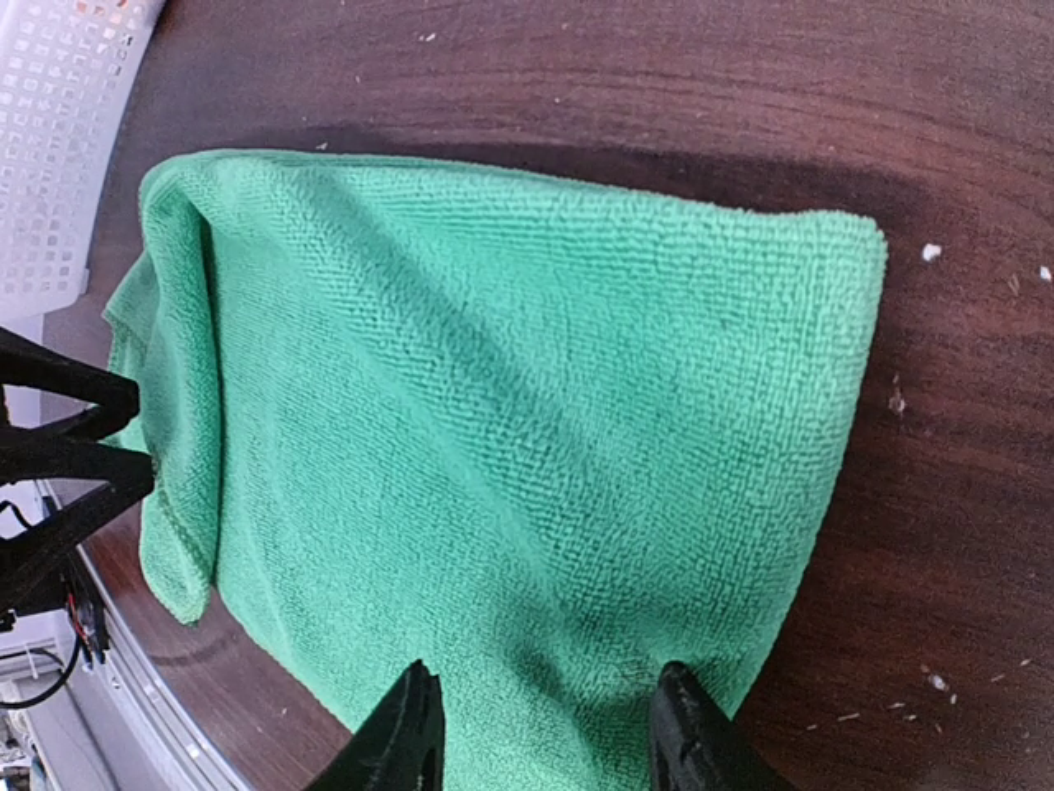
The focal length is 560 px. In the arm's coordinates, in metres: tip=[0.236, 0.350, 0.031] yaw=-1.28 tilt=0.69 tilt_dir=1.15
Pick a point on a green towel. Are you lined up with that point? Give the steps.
Green towel: pixel (499, 427)
Going straight down, the gripper lands at: (555, 682)
Offset right in the picture ~ -0.005 m
Offset up in the picture ~ 0.049 m
Picture right, in the arm's axes = (cos(yaw), sin(yaw)) = (cos(-1.28), sin(-1.28)) = (0.287, -0.958)
Picture up, in the arm's axes = (-sin(yaw), cos(yaw)) = (0.958, 0.287)
Move = offset right * picture right + offset up * picture up = -0.005 * (0.287, -0.958) + 0.049 * (0.958, 0.287) = (0.046, 0.019) m
Target = tip + move = (0.236, 0.350) + (0.046, 0.019) = (0.282, 0.369) m
Length of the move = sqrt(0.046**2 + 0.019**2) = 0.050 m
Lined up (within 0.02 m)? 0.050 >= 0.02, so no
